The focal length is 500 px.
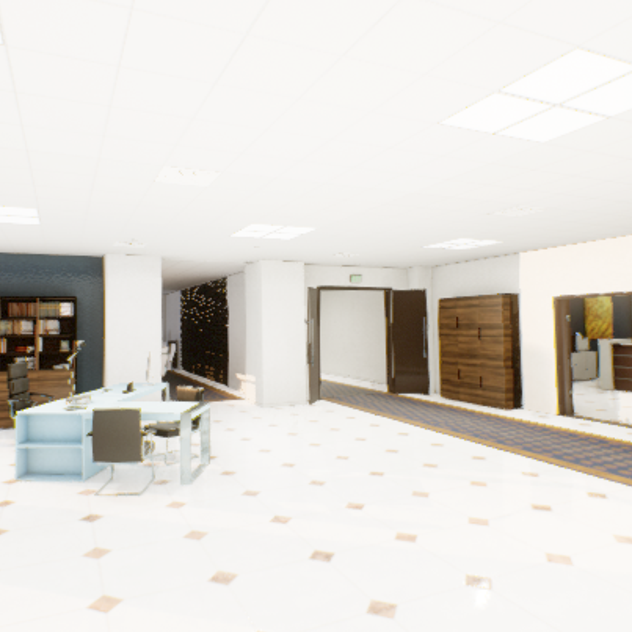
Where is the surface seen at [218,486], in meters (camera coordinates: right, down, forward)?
(-1.03, 1.78, 5.25)

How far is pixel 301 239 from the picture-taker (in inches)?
306

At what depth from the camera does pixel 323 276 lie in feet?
37.3

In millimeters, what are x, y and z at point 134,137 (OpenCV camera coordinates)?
(-1266, -1243, 3350)

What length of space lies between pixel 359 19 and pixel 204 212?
3884mm

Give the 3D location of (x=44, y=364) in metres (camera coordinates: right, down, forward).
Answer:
(-4.87, 0.86, 8.66)

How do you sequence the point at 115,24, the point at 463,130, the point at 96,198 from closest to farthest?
the point at 115,24 < the point at 463,130 < the point at 96,198

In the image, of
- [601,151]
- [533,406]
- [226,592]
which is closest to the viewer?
[226,592]

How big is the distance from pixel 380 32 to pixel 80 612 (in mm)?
3547

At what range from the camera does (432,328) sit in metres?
12.3

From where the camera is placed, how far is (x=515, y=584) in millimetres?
3409

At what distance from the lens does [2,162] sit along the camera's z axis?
375cm

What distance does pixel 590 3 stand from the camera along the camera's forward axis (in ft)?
6.98

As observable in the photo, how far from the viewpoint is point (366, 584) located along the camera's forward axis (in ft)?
11.0

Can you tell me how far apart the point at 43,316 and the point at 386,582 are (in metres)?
7.40

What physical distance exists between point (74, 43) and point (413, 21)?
1.53 m

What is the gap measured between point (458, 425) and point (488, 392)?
2.18m

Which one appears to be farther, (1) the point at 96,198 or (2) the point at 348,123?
(1) the point at 96,198

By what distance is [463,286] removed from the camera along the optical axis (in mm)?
11384

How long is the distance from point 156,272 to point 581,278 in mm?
7545

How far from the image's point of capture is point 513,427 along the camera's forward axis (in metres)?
8.27

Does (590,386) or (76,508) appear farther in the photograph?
(590,386)

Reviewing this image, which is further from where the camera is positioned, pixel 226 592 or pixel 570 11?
pixel 226 592
